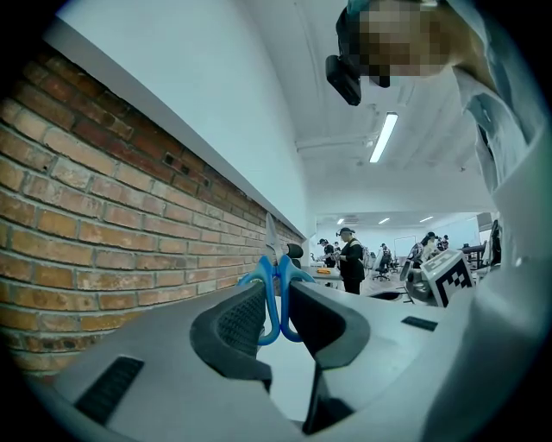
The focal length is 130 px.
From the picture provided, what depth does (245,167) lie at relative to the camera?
2.028ft

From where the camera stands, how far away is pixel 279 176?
115.0cm

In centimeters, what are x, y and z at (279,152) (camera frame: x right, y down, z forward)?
(1.7, -65.2, 117.5)

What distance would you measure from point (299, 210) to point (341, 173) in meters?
2.140

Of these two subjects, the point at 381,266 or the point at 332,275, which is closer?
the point at 332,275

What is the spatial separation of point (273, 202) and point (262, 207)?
0.184 m

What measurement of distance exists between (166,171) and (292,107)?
2294 millimetres

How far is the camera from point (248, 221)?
92.5 cm

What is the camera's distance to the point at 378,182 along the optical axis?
9.766 feet

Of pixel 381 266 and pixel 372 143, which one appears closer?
pixel 372 143

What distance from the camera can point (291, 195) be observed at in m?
1.626

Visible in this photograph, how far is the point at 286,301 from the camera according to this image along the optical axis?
9.7cm

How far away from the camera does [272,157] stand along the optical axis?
3.249 ft

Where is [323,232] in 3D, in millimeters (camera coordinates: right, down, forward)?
(1724, 480, 4753)

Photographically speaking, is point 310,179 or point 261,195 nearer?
point 261,195

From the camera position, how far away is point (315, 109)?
5.739 feet

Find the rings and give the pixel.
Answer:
(271, 294)

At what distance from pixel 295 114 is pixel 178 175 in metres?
2.336
